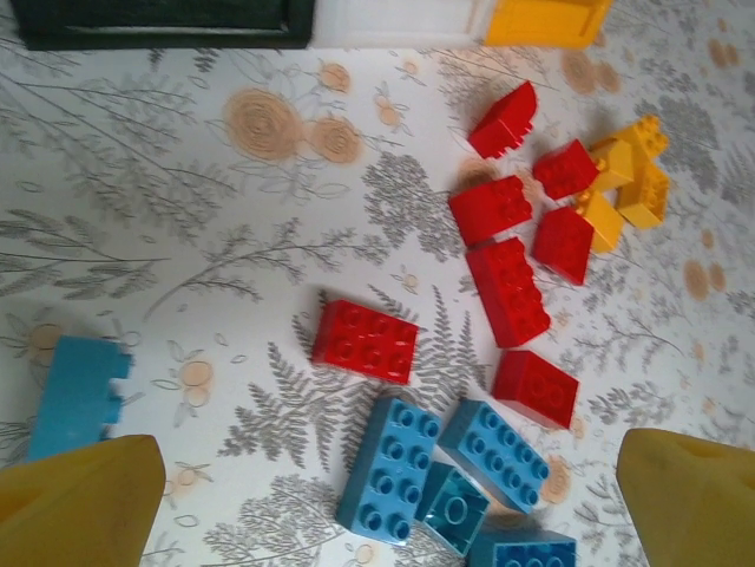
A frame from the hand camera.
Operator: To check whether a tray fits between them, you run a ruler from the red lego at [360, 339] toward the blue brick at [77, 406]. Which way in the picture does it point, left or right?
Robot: left
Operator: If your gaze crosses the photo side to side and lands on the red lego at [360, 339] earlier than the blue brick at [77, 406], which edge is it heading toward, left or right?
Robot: left
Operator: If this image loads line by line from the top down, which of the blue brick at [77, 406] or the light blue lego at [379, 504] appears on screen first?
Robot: the blue brick
